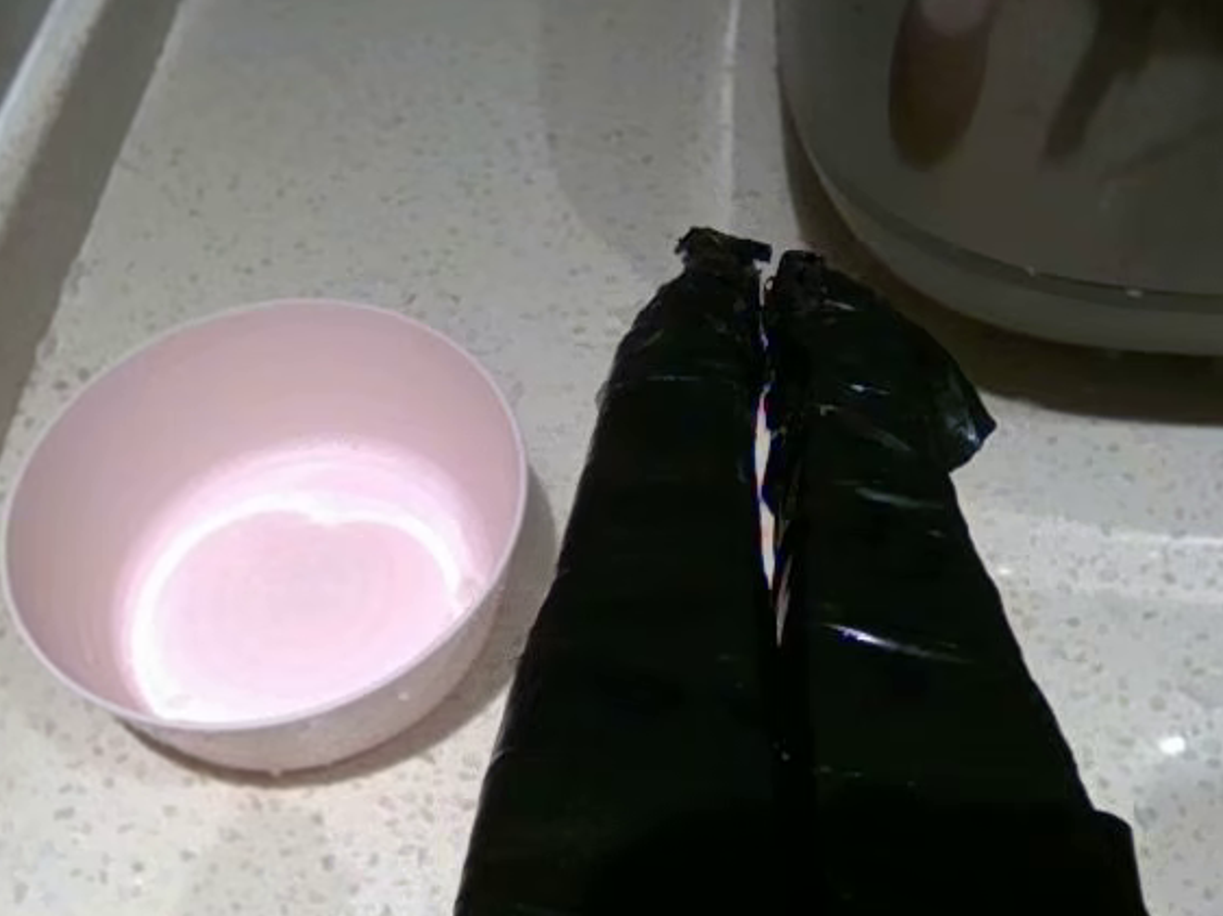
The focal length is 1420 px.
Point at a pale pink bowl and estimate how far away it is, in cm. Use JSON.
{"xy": [268, 499], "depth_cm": 36.9}
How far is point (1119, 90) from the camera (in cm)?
29.2
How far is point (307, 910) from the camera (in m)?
0.310
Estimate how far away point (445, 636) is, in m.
0.309
